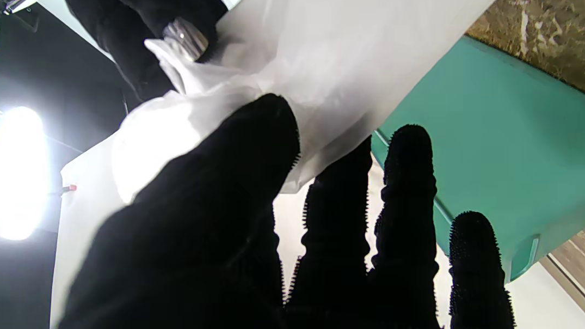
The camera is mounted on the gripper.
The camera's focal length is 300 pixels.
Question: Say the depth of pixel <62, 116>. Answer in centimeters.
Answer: I'd estimate 282.0 cm.

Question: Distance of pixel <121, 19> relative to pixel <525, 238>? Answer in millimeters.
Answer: That's roughly 285 mm.

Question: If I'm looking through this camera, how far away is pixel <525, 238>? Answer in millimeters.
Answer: Maybe 204 mm.

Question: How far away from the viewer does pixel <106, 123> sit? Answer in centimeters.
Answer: 300.6 cm.

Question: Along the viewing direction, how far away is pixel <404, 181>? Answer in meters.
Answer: Depth: 0.117 m.

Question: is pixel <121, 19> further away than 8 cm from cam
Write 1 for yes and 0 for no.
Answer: 1

